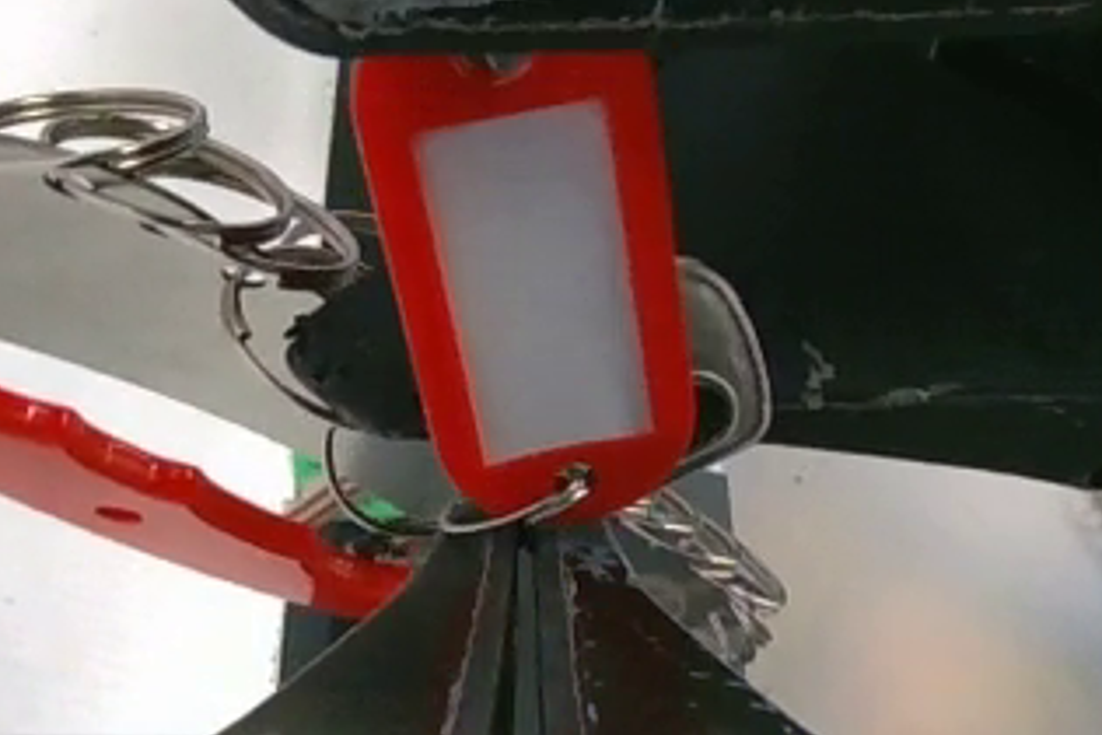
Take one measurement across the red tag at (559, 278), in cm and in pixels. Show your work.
Physical size ≈ 2.3 cm
Opposite edges: (401, 298), (672, 264)
Apparent size = √((672 − 401)² + (298 − 264)²) = 273 px
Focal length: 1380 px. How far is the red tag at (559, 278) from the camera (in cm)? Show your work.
Depth = focal length × physical size / apparent size = 1380 × 2.3 / 273 = 11.6 cm
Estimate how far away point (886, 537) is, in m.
0.537
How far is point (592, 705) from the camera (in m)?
0.086
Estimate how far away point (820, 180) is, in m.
0.140
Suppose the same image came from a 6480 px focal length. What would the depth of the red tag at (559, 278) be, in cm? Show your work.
Depth = focal length × physical size / apparent size = 6480 × 2.3 / 273 = 54.6 cm
